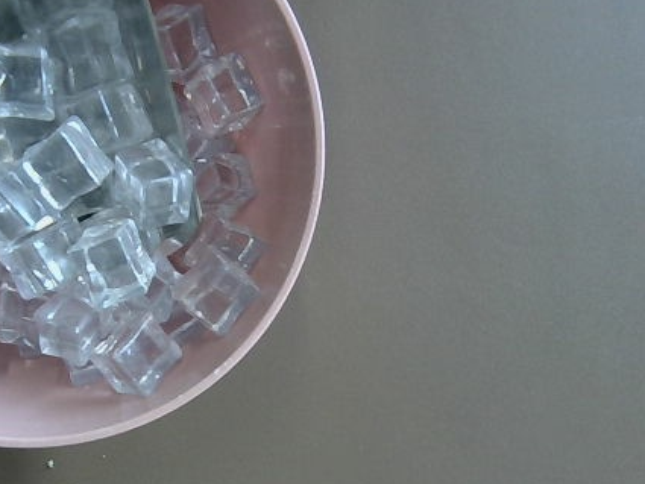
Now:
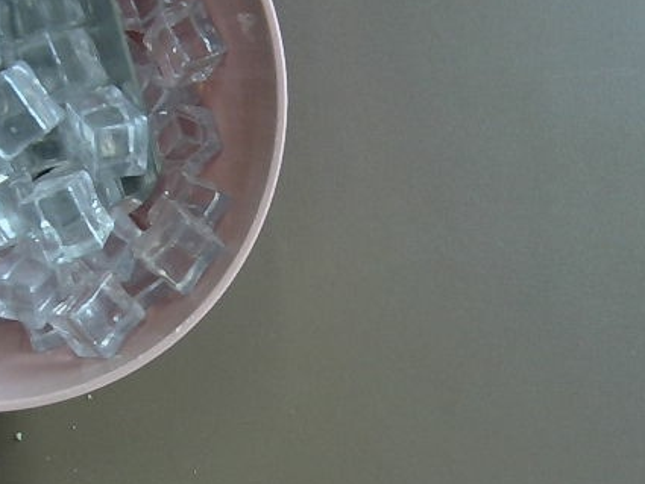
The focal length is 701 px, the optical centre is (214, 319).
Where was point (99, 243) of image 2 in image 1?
[143, 287]
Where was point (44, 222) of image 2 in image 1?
[90, 265]
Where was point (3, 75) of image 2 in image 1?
[59, 131]
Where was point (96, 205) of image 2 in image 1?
[139, 250]
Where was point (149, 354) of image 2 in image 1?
[188, 394]
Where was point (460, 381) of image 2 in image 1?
[479, 417]
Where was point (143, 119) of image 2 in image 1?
[188, 172]
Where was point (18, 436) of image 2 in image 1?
[50, 463]
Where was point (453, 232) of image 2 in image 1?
[473, 273]
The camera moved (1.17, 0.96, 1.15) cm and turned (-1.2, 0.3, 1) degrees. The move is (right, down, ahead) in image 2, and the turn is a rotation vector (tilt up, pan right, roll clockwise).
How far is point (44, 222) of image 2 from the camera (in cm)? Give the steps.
Match in image 1: (90, 265)
Lens distortion: small
Without the rotation = (90, 265) rotated by (1.2, -0.3, -1) degrees = (85, 252)
Shift in x = 85 - 44 = 41 px
Pixels from centre = 85 - 214 = -129 px
Depth = (focal length * move right - pixels from centre * move ahead) / shift = (701 * 1.17 - (-129) * 1.15) / 41 = (820.17 - (-148.35)) / 41 = 968.52 / 41 = 23.6 cm
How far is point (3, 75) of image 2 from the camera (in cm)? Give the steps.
Match in image 1: (59, 131)
Lens distortion: small
Without the rotation = (59, 131) rotated by (1.2, -0.3, -1) degrees = (51, 118)
Shift in x = 51 - 3 = 48 px
Pixels from centre = 51 - 214 = -163 px
Depth = (focal length * move right - pixels from centre * move ahead) / shift = (701 * 1.17 - (-163) * 1.15) / 48 = (820.17 - (-187.45)) / 48 = 1007.62 / 48 = 21.0 cm
